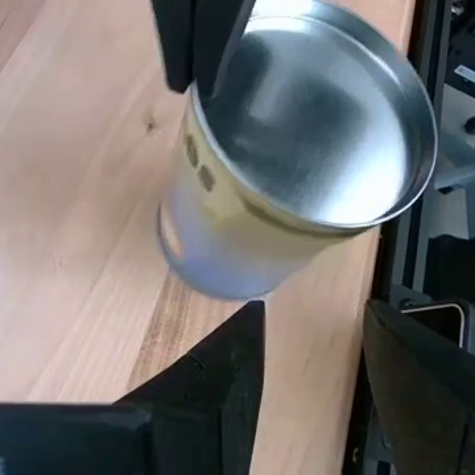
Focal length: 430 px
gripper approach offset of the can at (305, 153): 0.8 cm.
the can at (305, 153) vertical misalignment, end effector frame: Up 4.0 cm.
